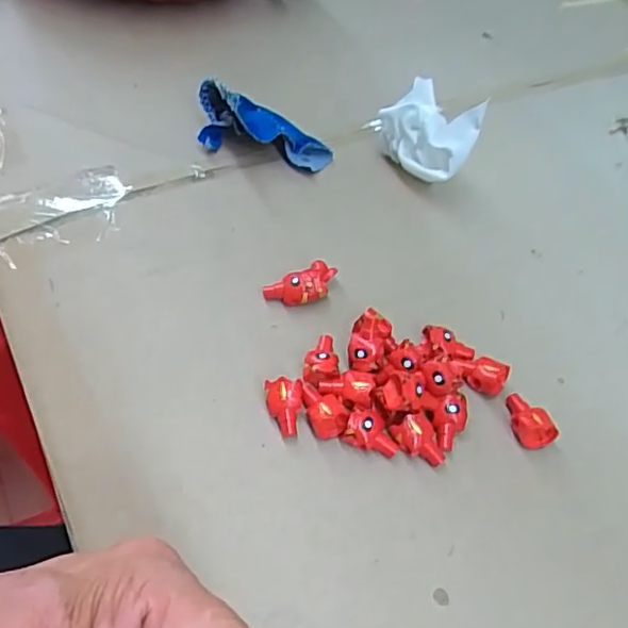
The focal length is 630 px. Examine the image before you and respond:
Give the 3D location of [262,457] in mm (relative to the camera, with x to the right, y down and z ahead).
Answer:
(-23, 62, 274)

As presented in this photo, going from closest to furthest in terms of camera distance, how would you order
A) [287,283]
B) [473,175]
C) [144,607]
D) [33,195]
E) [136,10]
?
[144,607] → [287,283] → [33,195] → [473,175] → [136,10]

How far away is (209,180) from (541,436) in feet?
0.753

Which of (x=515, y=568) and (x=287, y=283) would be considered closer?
(x=515, y=568)

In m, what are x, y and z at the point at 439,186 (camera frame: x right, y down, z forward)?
(0.075, -0.077, 0.379)

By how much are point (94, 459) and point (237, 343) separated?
0.083 m

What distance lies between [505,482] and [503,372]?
0.052 meters

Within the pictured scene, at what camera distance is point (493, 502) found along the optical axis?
27.2 centimetres

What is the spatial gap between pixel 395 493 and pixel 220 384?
9.3 centimetres

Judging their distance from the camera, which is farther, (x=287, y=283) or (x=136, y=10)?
(x=136, y=10)

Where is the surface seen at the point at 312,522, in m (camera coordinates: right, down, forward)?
(-0.001, 0.086, 0.260)

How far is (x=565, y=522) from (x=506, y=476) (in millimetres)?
30

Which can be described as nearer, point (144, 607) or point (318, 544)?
point (144, 607)

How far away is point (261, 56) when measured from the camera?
0.542 meters

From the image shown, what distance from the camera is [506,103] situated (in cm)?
45.2

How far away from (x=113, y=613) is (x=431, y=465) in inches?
6.07

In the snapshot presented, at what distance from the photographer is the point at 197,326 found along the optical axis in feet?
1.021

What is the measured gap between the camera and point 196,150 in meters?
0.378

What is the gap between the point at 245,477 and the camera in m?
0.268

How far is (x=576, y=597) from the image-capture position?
0.826 feet

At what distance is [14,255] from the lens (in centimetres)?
33.5

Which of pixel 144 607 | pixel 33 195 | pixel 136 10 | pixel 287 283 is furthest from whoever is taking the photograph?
pixel 136 10

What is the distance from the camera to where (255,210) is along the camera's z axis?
14.37 inches
